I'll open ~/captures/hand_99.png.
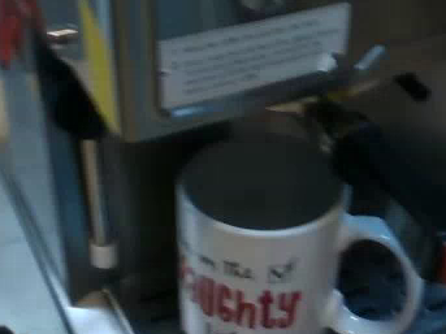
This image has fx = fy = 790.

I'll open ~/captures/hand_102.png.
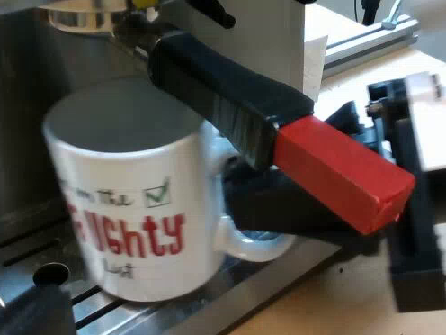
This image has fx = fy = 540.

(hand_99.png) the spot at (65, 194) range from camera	40.5 cm
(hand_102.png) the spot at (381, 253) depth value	41.4 cm
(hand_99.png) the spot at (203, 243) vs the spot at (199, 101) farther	The spot at (203, 243)
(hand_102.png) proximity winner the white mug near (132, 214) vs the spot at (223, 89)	The spot at (223, 89)
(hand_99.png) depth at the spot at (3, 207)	51.2 cm
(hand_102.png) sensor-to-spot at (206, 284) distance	31.3 cm
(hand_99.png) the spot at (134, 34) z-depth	24.6 cm
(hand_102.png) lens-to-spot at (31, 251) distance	32.7 cm
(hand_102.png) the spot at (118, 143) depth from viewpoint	25.7 cm
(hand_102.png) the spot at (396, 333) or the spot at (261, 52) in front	The spot at (396, 333)
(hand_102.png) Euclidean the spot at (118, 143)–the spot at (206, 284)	10.3 cm
